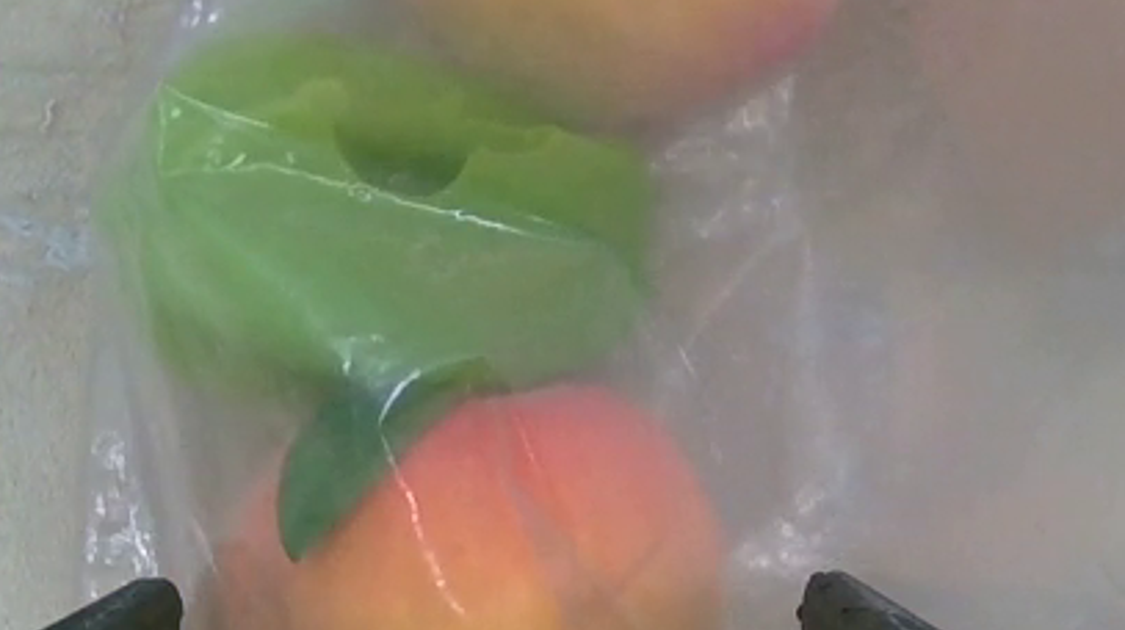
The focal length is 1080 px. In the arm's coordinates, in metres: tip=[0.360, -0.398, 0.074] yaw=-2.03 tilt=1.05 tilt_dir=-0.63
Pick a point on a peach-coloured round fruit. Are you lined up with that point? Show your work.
Peach-coloured round fruit: pixel (507, 617)
Spot straight below the gripper: (488, 599)
Gap right in the image ≈ 0.002 m
Gap up in the image ≈ -0.002 m
Image right, in the arm's axes = (cos(yaw), sin(yaw)) = (cos(-2.03), sin(-2.03)) = (-0.443, -0.896)
Image up, in the arm's axes = (-sin(yaw), cos(yaw)) = (0.896, -0.443)
Move = gap right * image right + gap up * image up = 0.002 * (-0.443, -0.896) + (-0.002) * (0.896, -0.443) = (-0.003, -0.001) m
Goal = tip + move = (0.360, -0.398) + (-0.003, -0.001) = (0.357, -0.399) m
Length of the move = sqrt((-0.003)^2 + (-0.001)^2) = 0.003 m
Lined up (within 0.02 m)? 0.003 < 0.02, so yes
